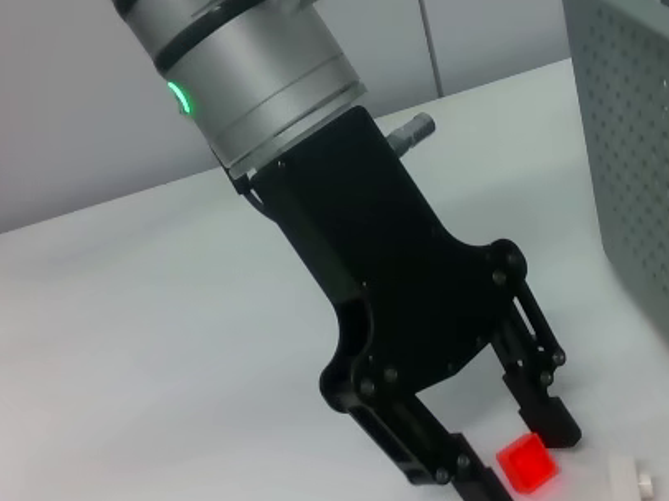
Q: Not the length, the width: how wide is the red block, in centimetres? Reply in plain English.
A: I'd put it at 1.8 centimetres.
